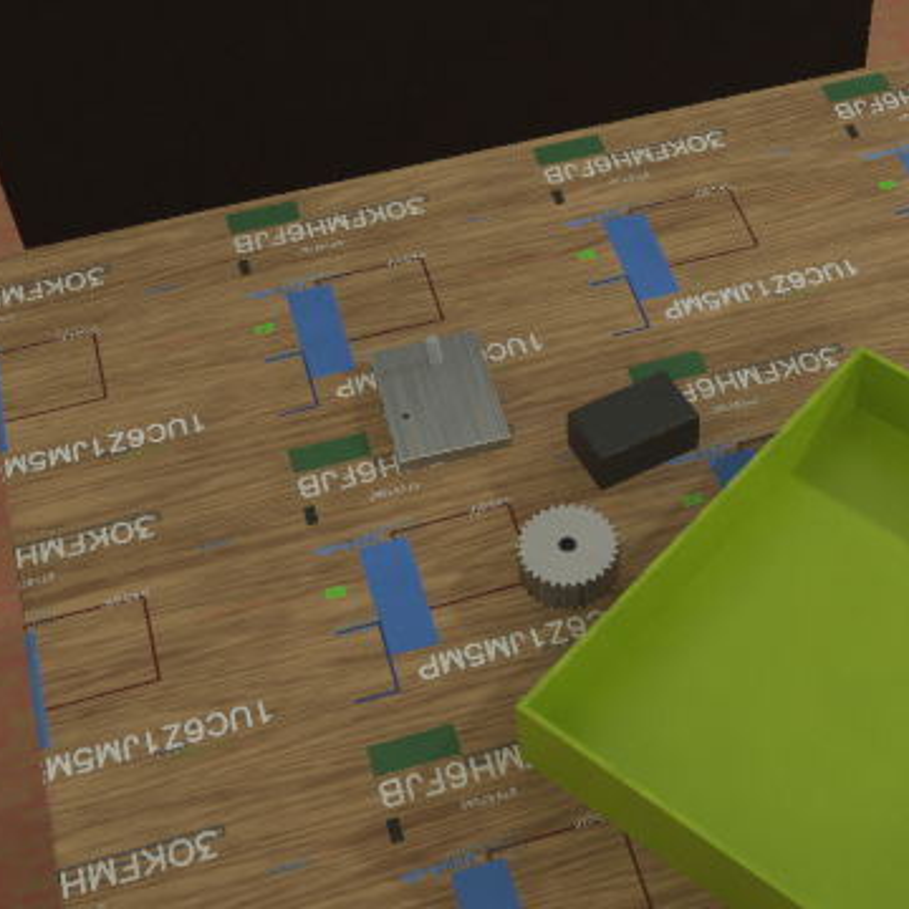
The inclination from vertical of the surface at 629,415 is 90 deg.
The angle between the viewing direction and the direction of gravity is 39 deg.
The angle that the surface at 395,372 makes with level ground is 0 deg.
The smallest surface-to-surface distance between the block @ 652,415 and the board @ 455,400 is 3 cm.
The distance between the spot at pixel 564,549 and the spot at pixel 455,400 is 12 cm.
